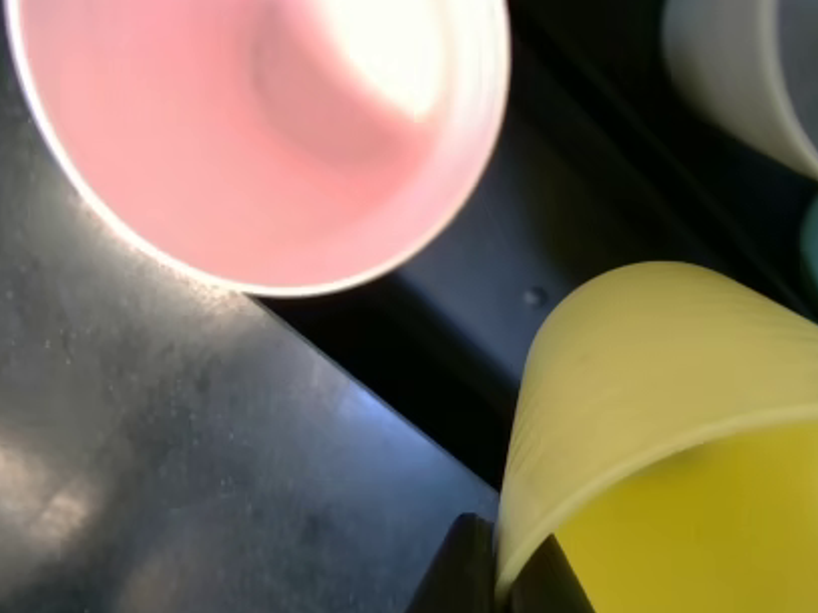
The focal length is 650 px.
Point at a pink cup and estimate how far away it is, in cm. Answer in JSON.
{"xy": [270, 123], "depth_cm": 17.5}
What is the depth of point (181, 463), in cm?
22.4
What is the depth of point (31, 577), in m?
0.236
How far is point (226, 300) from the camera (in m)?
0.205
